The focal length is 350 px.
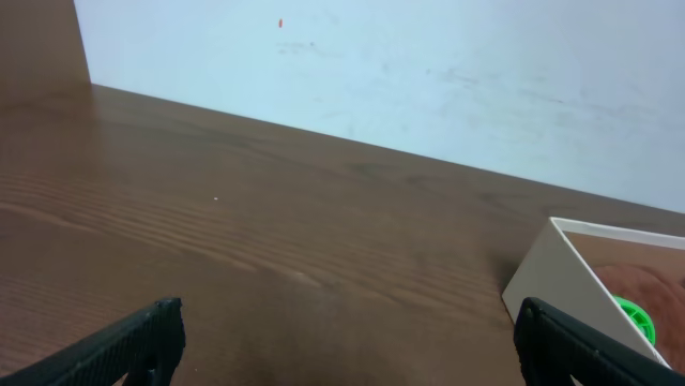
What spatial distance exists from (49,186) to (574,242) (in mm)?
531

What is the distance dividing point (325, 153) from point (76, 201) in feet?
1.079

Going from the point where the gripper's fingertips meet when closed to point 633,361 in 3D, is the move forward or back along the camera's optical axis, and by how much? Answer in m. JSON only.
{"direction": "back", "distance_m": 0.034}

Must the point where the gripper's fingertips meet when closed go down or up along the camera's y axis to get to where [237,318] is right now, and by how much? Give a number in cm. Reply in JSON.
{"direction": "down", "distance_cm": 6.7}

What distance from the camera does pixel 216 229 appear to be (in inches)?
14.31

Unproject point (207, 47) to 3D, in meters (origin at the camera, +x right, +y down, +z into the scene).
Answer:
(-0.227, -0.240, 0.567)

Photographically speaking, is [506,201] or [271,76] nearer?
[506,201]

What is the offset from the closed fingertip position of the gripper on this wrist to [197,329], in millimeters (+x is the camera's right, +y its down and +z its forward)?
(-113, 70, 170)

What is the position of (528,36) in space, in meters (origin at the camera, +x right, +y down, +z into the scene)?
(0.262, -0.224, 0.494)

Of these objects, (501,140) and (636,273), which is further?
(501,140)

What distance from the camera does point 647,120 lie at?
0.531 meters

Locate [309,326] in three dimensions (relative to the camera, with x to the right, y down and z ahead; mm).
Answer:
(-29, 109, 287)

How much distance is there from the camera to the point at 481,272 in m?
0.381

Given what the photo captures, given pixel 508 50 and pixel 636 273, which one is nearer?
pixel 636 273

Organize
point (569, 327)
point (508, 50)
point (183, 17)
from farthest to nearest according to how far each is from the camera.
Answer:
1. point (183, 17)
2. point (508, 50)
3. point (569, 327)

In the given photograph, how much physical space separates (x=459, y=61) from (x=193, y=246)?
1.468 ft

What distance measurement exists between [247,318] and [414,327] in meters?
0.143

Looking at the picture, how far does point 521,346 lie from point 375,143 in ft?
1.744

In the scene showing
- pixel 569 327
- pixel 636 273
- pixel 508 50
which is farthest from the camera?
pixel 508 50

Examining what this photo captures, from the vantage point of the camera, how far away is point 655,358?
190mm

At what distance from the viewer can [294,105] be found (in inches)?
23.44

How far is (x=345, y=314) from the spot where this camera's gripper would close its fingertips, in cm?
21.9

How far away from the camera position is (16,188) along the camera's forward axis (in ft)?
1.190

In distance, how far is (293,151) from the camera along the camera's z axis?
0.545 m

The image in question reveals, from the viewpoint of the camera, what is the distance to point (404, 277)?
35.4 cm

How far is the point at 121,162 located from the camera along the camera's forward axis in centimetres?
43.8

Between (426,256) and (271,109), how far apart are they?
0.377 meters
